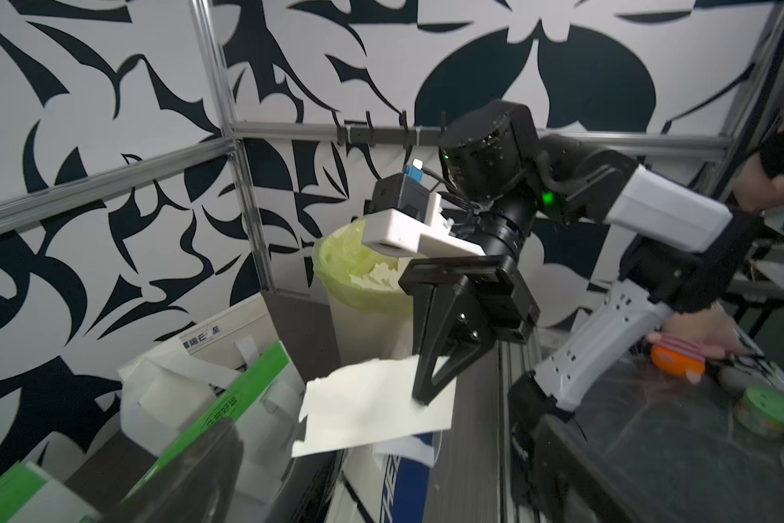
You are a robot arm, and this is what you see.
[request] Is 9cm more than the distance from the fingertips to the whole cream takeout receipt? Answer in JSON.
[reply] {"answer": false}
